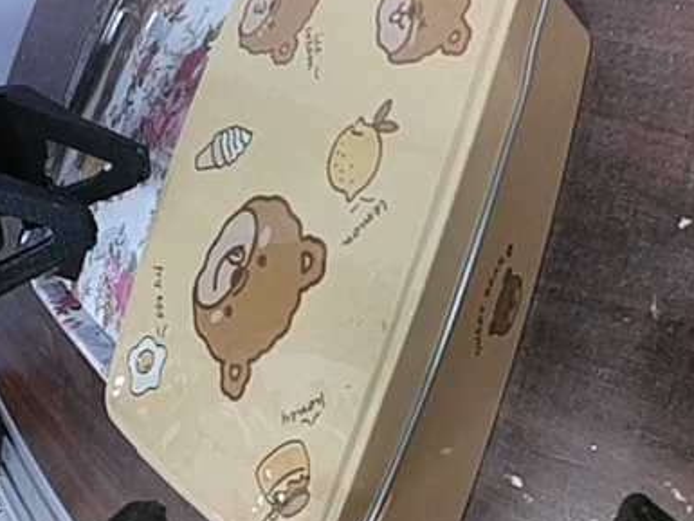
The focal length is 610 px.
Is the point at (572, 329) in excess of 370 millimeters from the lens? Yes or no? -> No
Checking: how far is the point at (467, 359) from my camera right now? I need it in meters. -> 0.156 meters
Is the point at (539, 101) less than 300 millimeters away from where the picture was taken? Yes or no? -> Yes
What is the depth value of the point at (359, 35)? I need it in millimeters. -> 165 millimeters
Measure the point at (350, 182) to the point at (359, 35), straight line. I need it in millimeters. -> 45 millimeters
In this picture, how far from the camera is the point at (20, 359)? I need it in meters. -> 0.425 meters
